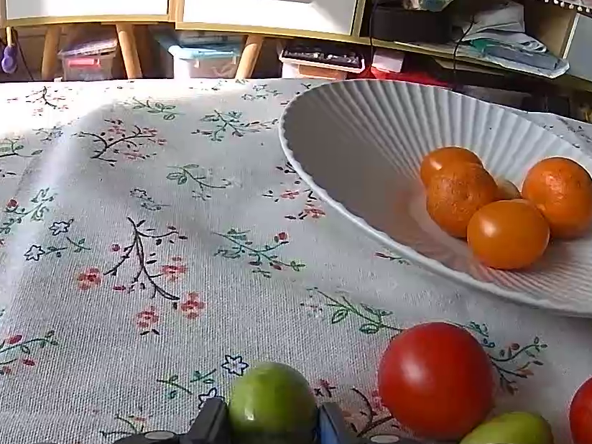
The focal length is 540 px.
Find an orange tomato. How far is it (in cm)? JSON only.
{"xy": [508, 236], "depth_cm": 21.0}
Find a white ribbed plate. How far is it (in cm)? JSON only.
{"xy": [356, 141], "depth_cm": 27.0}
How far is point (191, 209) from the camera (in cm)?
25.1
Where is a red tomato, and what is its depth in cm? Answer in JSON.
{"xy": [436, 378], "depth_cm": 15.6}
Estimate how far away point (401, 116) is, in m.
0.297
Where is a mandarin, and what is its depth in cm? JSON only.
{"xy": [460, 190], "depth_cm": 23.3}
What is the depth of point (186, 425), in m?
0.164
